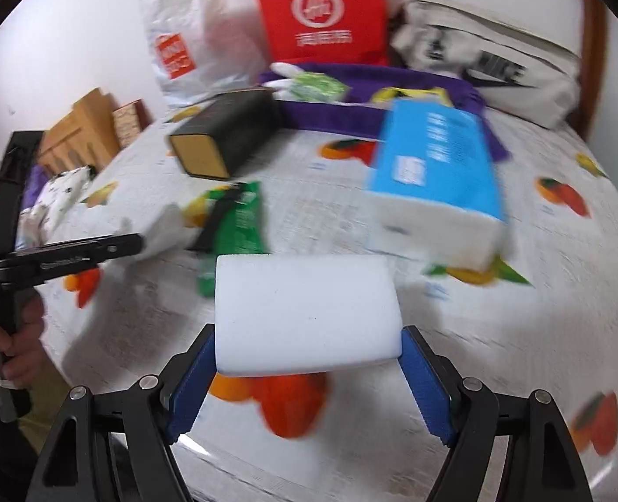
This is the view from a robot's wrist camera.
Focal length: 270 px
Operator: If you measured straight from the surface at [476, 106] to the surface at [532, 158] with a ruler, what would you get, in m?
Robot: ~0.100m
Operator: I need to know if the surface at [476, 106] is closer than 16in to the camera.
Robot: yes
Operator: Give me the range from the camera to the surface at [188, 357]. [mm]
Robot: It's about 82mm away.
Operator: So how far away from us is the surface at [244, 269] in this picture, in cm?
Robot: That's 11.2cm.
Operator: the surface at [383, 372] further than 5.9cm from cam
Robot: yes
